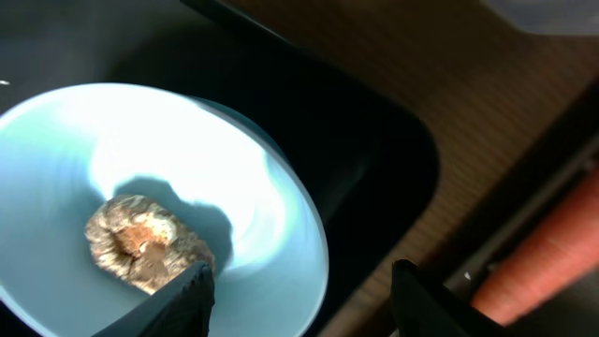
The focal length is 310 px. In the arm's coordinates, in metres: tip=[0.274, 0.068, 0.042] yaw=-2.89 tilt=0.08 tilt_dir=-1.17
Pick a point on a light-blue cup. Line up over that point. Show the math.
Light-blue cup: at (103, 140)
Where the gripper would land: (300, 218)
Offset right in the picture ≈ -0.083 m
Offset up in the picture ≈ 0.031 m
Picture right, in the arm's axes = (cos(yaw), sin(yaw)) = (cos(-2.89), sin(-2.89)) = (-0.969, -0.249)
Picture up, in the arm's axes = (-sin(yaw), cos(yaw)) = (0.249, -0.969)
Move = offset right × picture right + offset up × picture up = -0.083 × (-0.969, -0.249) + 0.031 × (0.249, -0.969) = (0.088, -0.009) m
Target = tip + move = (0.274, 0.068) + (0.088, -0.009) = (0.362, 0.059) m
Length of the move = √(0.088² + (-0.009)²) = 0.088 m
Lined up already (within 0.02 m)? 0.088 ≥ 0.02, so no
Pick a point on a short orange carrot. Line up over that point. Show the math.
Short orange carrot: at (554, 256)
Where the gripper would land: (300, 218)
Offset right in the picture ≈ 0.110 m
Offset up in the picture ≈ -0.015 m
Picture right, in the arm's axes = (cos(yaw), sin(yaw)) = (cos(-2.89), sin(-2.89)) = (-0.969, -0.249)
Picture up, in the arm's axes = (-sin(yaw), cos(yaw)) = (0.249, -0.969)
Move = offset right × picture right + offset up × picture up = 0.110 × (-0.969, -0.249) + (-0.015) × (0.249, -0.969) = (-0.110, -0.013) m
Target = tip + move = (0.274, 0.068) + (-0.110, -0.013) = (0.164, 0.055) m
Length of the move = √((-0.110)² + (-0.013)²) = 0.111 m
Lined up already (within 0.02 m)? 0.111 ≥ 0.02, so no
